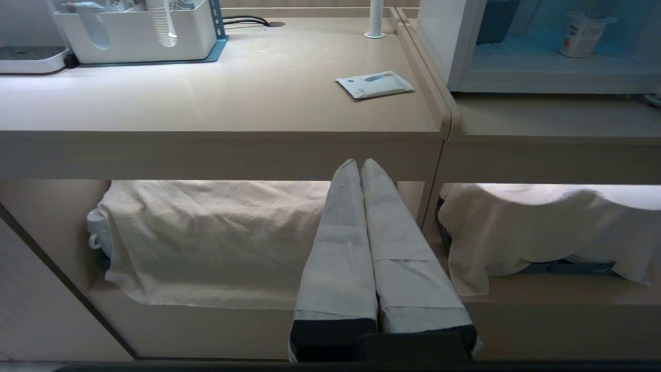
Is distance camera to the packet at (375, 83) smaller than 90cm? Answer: yes
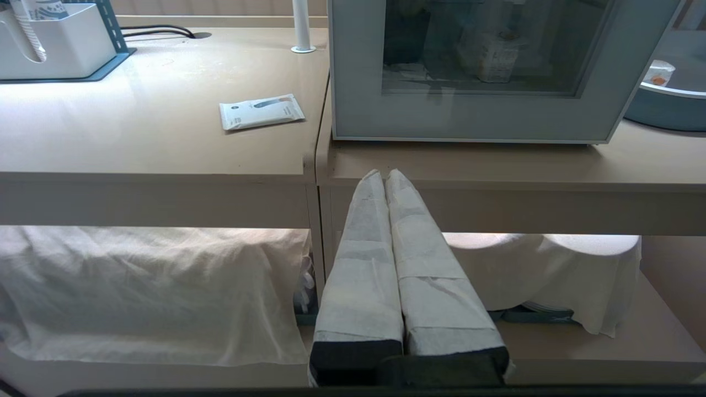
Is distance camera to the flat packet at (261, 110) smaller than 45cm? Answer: no
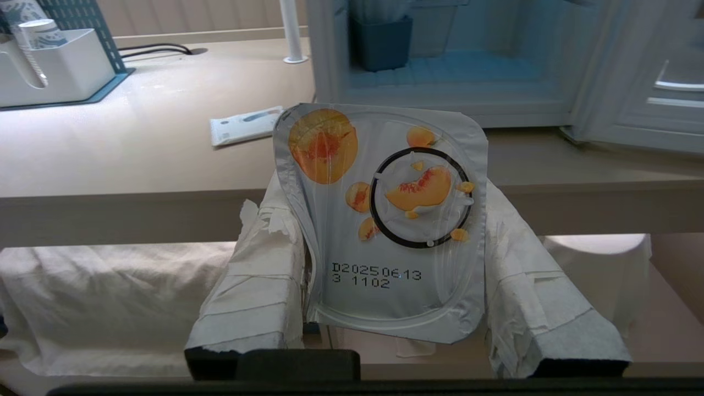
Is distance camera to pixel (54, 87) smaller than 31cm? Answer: no
